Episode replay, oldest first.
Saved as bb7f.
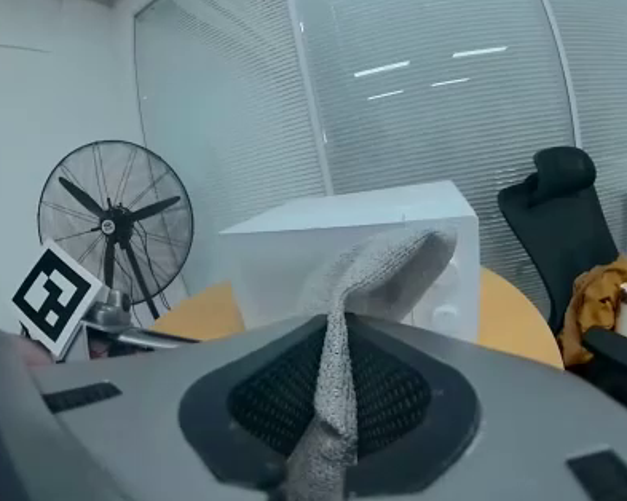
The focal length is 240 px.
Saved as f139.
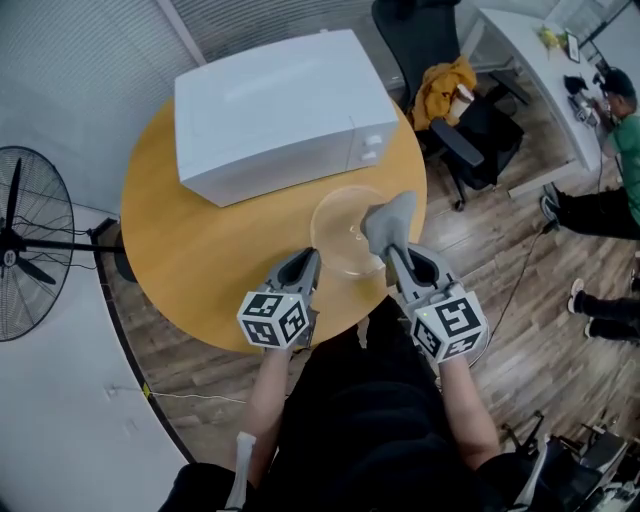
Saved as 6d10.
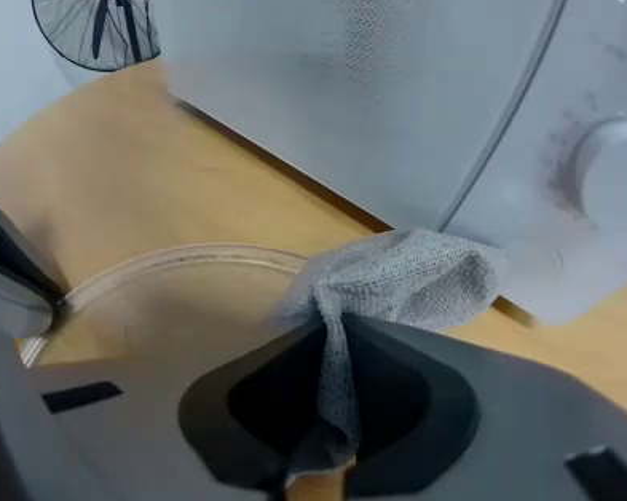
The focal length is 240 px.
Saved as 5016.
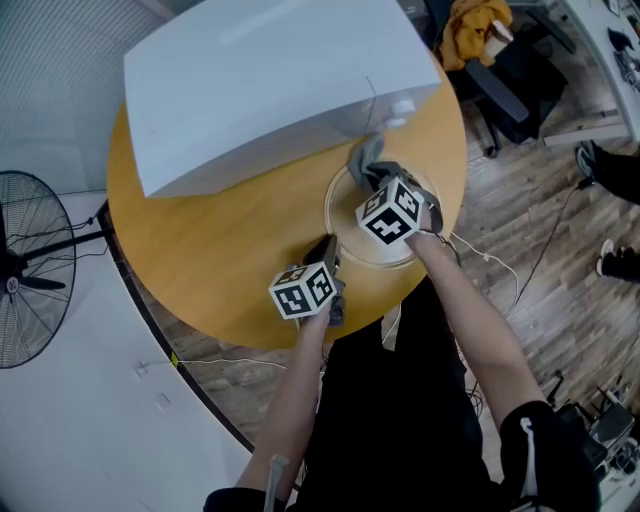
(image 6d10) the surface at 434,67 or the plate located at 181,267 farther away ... plate located at 181,267
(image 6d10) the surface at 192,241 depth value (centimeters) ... 15.6
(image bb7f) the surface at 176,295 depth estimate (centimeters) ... 145.8
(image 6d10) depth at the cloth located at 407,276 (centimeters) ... 10.4
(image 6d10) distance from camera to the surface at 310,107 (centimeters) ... 12.4
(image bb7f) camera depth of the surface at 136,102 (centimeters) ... 112.9
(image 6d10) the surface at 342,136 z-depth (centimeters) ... 12.3
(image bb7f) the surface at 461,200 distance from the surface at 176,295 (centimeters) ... 161.5
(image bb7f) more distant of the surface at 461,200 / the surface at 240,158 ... surface at 240,158
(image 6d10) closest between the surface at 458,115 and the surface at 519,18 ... surface at 519,18
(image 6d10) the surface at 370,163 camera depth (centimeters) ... 12.3
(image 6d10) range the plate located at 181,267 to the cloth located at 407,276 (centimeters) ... 12.5
